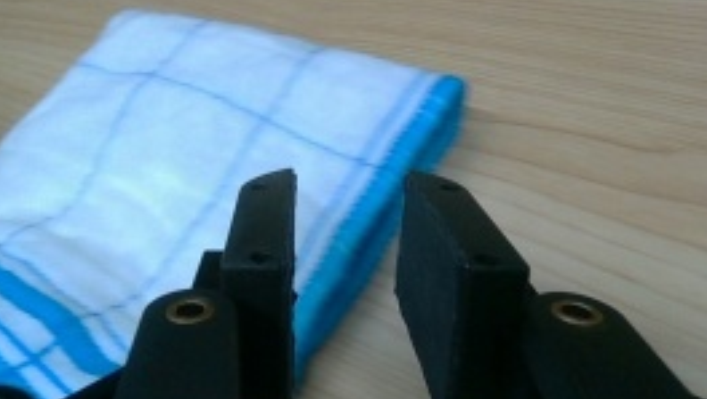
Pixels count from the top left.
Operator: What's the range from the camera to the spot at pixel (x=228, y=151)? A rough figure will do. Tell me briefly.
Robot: Estimated at 17 cm.
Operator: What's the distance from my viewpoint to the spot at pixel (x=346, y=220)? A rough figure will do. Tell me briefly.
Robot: Around 15 cm.
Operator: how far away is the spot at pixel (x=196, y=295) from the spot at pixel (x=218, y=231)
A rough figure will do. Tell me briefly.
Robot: ~9 cm
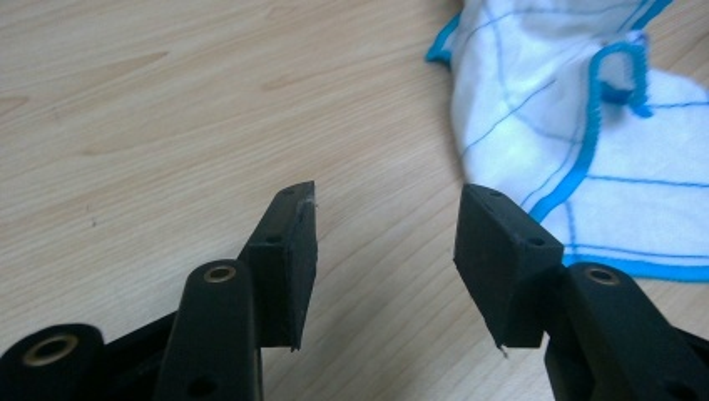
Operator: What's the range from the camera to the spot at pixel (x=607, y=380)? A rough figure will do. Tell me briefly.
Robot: Estimated at 5 cm.
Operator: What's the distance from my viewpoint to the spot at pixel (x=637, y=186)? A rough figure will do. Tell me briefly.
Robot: Around 17 cm.
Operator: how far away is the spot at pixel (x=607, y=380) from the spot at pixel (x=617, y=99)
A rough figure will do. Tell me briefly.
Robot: ~18 cm
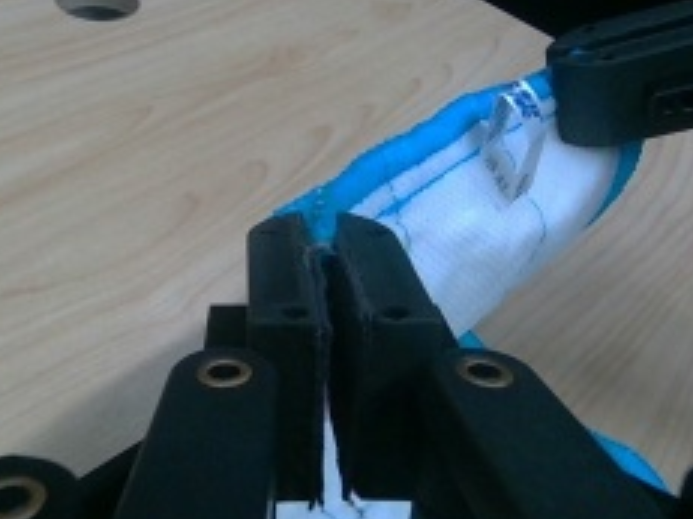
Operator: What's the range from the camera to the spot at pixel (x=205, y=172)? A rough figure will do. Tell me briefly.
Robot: Estimated at 30 cm.
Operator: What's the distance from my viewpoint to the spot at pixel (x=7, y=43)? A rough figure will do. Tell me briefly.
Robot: Around 32 cm.
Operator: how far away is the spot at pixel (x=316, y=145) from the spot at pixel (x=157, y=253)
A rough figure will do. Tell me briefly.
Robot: ~11 cm
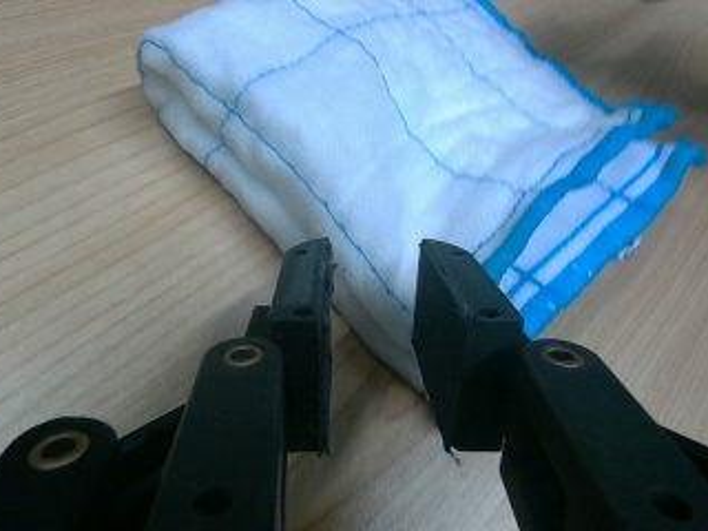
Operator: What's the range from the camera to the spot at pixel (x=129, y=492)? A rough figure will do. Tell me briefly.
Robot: Estimated at 6 cm.
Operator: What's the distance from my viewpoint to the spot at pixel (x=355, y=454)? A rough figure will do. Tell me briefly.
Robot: Around 11 cm.
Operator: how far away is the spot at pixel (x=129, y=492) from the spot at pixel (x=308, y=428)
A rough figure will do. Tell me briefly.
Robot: ~3 cm
